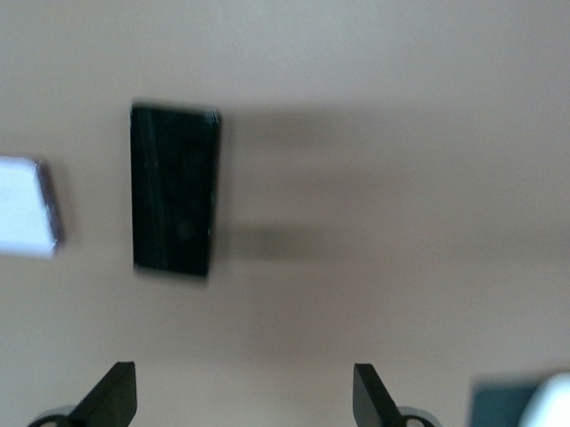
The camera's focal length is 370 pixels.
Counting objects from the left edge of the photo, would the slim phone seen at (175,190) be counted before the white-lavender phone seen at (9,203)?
No
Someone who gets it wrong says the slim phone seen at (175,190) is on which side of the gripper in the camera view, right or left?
Right
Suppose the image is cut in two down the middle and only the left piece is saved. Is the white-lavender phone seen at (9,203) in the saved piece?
Yes
